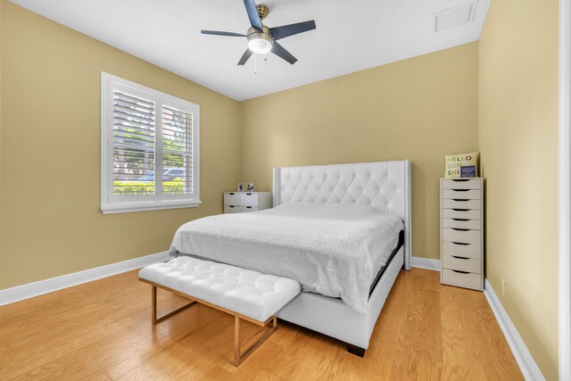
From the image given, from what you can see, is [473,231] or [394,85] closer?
[473,231]

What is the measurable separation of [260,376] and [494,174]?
2.46 m

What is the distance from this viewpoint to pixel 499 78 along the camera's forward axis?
202 centimetres

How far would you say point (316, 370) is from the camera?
137 cm

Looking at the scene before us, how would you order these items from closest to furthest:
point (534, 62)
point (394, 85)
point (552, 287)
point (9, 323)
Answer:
point (552, 287), point (534, 62), point (9, 323), point (394, 85)

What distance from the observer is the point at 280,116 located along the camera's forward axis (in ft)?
14.1

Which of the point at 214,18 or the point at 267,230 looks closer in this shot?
the point at 267,230

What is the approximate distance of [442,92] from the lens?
2982mm

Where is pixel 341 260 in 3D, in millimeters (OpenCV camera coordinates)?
(356, 450, 1520)

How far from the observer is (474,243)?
243 cm

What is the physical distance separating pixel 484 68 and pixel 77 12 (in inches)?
164

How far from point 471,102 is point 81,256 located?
4820 mm

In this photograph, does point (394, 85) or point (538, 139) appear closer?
point (538, 139)

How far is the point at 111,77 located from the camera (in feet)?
9.36

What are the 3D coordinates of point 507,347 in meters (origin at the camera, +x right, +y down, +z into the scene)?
(1.45, 1.03, 1.56)

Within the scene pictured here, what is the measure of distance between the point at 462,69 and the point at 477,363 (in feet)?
10.0

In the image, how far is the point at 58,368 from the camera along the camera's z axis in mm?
1402

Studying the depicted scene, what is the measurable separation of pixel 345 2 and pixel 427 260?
3.05 metres

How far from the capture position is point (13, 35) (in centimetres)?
219

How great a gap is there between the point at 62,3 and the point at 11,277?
2.59 m

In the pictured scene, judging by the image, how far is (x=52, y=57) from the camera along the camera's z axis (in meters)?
2.42

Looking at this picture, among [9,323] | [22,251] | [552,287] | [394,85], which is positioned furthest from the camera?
[394,85]

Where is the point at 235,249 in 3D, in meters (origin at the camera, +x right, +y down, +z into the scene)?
(-0.41, 0.49, 1.98)
